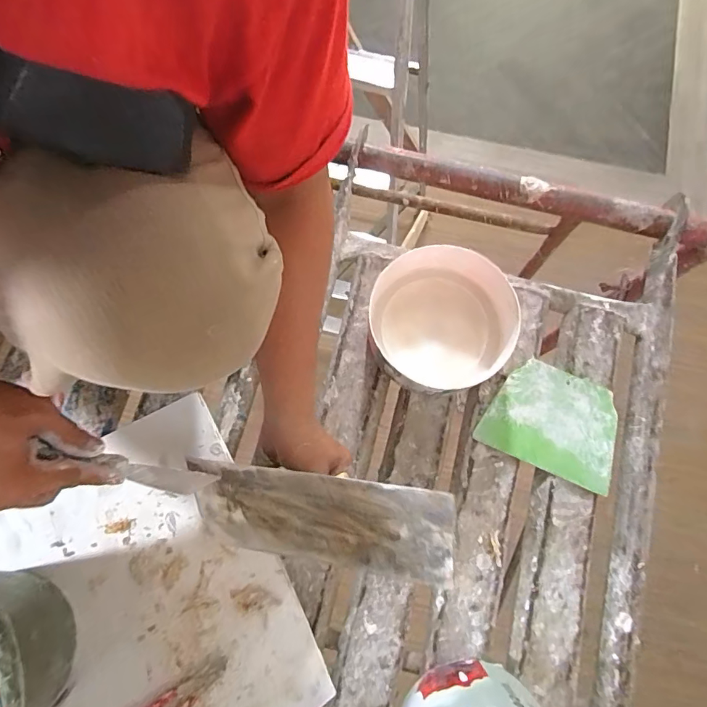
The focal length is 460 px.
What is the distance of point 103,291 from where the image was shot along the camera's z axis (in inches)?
8.33

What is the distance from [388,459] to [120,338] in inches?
16.38

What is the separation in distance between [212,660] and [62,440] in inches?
12.11

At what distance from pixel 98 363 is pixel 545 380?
1.683ft

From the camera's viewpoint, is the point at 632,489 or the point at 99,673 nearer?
the point at 99,673

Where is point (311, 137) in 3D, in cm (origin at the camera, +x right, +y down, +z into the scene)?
(-3.2, -16.4, 34.6)

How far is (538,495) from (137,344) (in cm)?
51.0

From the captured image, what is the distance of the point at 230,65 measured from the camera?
241 mm

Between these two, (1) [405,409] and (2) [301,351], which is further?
(1) [405,409]

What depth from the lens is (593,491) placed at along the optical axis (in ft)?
1.798

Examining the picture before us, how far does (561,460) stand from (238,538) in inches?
15.20

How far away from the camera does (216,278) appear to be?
0.792ft

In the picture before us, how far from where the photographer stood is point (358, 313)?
24.07 inches

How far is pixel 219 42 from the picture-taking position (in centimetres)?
22.8

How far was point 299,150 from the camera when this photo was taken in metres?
0.349

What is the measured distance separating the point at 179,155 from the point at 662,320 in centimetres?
62.2

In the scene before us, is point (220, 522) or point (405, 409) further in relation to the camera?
point (405, 409)

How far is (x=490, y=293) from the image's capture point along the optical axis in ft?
1.890

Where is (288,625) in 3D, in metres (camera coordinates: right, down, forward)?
(-0.072, 0.300, 0.502)

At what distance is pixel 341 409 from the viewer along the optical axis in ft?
1.935

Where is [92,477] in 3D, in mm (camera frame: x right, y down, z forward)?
(-212, 101, 370)
